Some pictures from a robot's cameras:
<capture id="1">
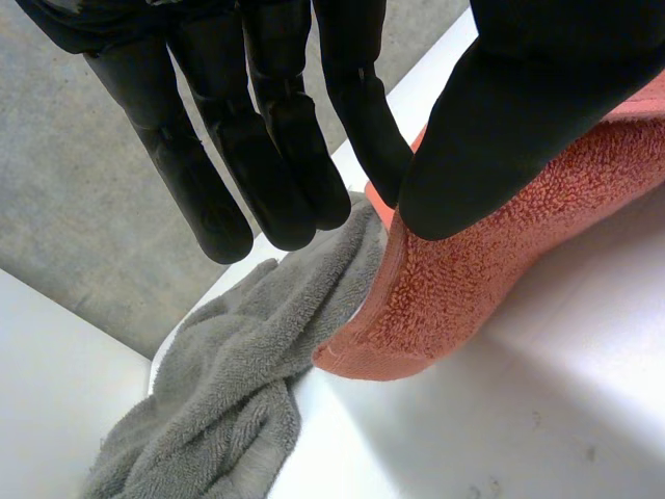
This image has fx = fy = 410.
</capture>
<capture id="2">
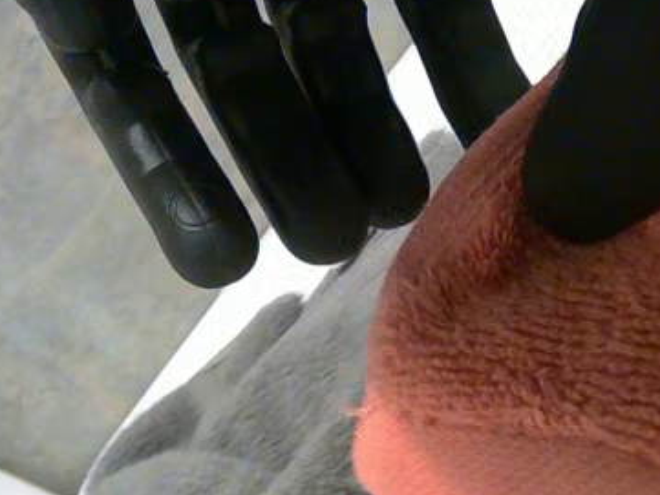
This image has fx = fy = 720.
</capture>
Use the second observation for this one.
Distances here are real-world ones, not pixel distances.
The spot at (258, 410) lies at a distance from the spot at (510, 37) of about 0.267 meters.
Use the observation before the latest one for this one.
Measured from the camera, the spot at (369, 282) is 0.326 meters away.
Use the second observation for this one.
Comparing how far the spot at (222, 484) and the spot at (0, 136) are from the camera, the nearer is the spot at (222, 484).
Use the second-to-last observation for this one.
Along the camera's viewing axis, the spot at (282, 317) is 0.297 meters out.
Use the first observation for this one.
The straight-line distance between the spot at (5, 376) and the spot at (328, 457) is 0.381 meters.
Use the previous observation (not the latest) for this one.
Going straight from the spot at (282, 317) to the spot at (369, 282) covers 0.076 meters.
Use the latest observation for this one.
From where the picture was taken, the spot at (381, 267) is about 0.300 meters away.
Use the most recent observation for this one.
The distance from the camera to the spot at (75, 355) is 0.594 meters.
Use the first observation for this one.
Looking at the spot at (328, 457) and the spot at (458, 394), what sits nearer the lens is the spot at (458, 394).
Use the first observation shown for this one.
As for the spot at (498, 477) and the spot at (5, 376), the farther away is the spot at (5, 376).
